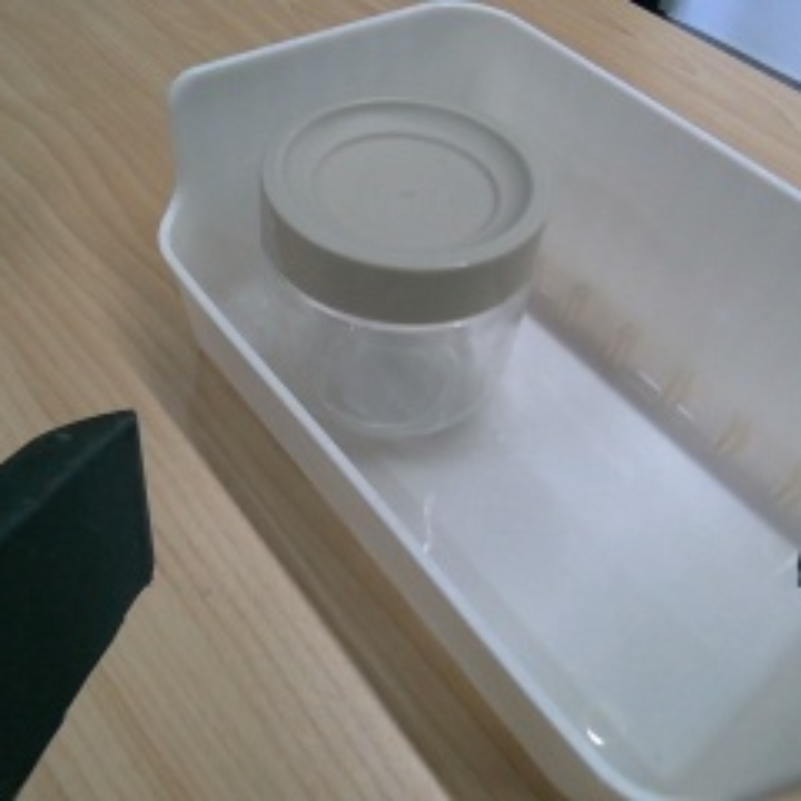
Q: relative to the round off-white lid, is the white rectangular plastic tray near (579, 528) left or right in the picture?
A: right
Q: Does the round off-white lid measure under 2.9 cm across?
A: no
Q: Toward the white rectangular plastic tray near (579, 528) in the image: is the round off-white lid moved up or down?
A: down
